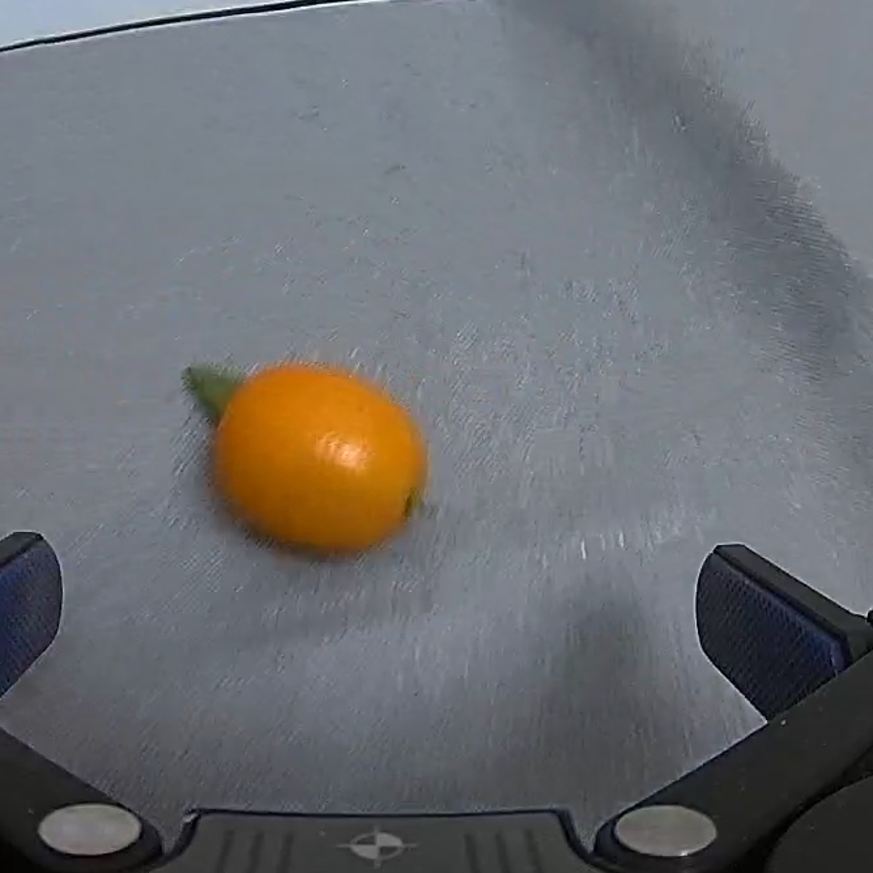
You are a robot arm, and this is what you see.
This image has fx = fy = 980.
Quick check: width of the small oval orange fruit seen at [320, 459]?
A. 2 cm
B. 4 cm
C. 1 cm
B. 4 cm
